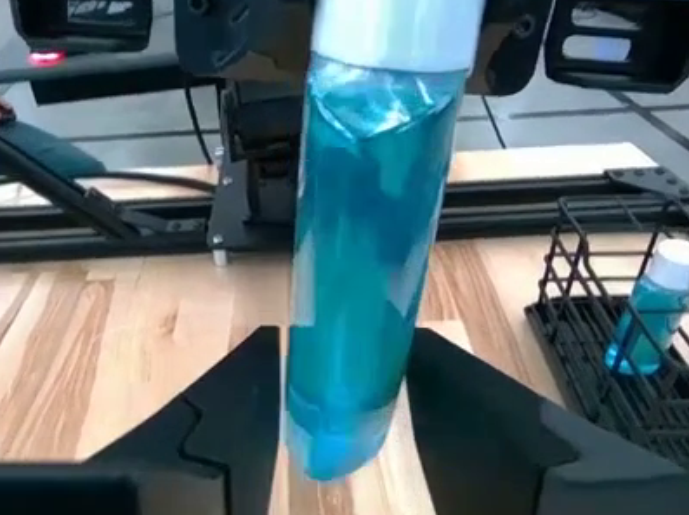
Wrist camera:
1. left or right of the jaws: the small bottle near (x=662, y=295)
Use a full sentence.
To reach the small bottle near (x=662, y=295), the hand has to go right.
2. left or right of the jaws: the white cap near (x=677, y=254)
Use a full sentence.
To reach the white cap near (x=677, y=254), the hand has to go right.
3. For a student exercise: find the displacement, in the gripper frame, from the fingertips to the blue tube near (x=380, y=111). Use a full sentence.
The move that takes the tool tip to the blue tube near (x=380, y=111), in its own frame, is 0.0 inches to the right, 1.9 inches up and 1.0 inches back.
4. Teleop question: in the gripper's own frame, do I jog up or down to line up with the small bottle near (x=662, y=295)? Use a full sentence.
In the gripper's frame, the vertical direction toward the small bottle near (x=662, y=295) is down.
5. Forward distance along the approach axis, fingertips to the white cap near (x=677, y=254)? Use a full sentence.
In the gripper's forward direction, the gap from the tips to the white cap near (x=677, y=254) measures 7.7 inches.
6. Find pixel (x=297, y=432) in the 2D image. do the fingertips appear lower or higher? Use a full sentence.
In the 2D image, the fingertips appear higher than pixel (x=297, y=432).
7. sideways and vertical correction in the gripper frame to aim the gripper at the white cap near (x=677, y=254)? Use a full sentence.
The in-plane displacement from the gripper axis to the white cap near (x=677, y=254) amounts to 8.1 inches to the right and 2.1 inches down.
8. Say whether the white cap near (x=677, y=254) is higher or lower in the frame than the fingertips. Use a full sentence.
In the frame, the white cap near (x=677, y=254) appears higher than the fingertips.
